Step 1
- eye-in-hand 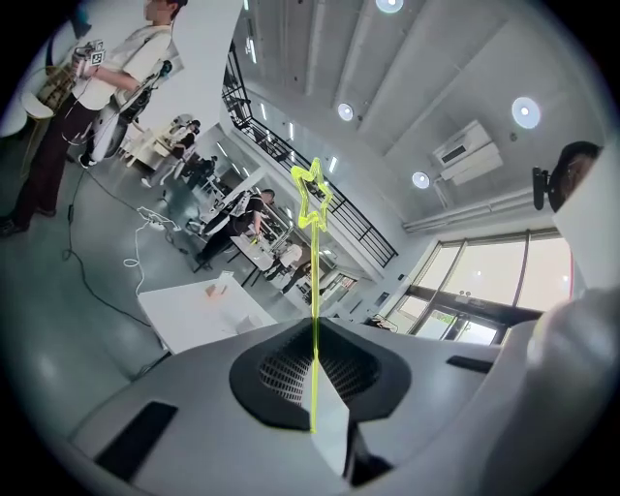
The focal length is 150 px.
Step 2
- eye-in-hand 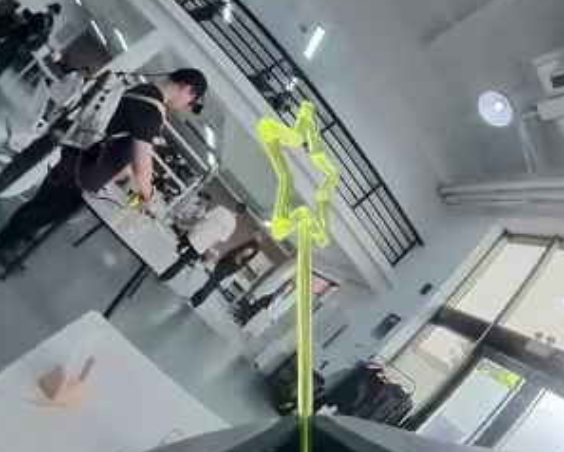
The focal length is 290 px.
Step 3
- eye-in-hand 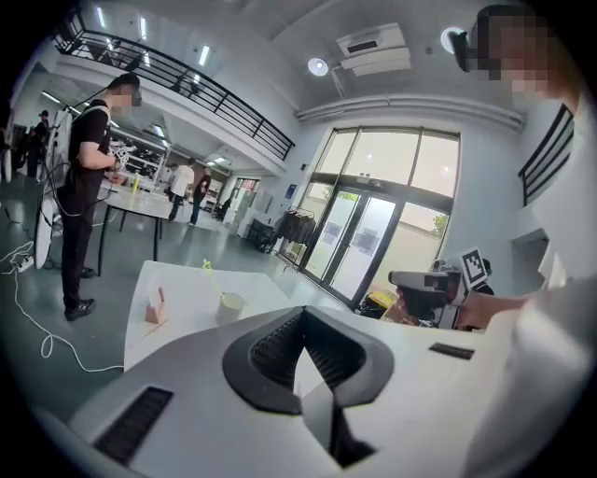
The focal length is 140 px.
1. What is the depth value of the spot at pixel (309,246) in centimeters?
361 cm
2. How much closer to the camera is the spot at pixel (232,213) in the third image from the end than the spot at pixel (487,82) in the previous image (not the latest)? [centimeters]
209 cm
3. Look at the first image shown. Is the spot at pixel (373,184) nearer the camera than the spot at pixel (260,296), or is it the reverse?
the spot at pixel (260,296)
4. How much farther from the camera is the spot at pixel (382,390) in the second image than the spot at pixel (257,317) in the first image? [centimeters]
204 cm
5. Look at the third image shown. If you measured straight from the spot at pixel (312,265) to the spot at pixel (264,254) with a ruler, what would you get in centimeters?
137 cm
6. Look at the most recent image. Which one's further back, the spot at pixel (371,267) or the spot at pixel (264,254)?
the spot at pixel (264,254)
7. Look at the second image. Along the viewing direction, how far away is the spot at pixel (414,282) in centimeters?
430 cm
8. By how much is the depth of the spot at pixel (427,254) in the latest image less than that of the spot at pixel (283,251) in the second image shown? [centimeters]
531 cm
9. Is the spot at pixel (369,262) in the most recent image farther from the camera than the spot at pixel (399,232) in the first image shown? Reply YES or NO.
NO
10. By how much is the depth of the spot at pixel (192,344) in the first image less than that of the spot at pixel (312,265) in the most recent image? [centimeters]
324 cm
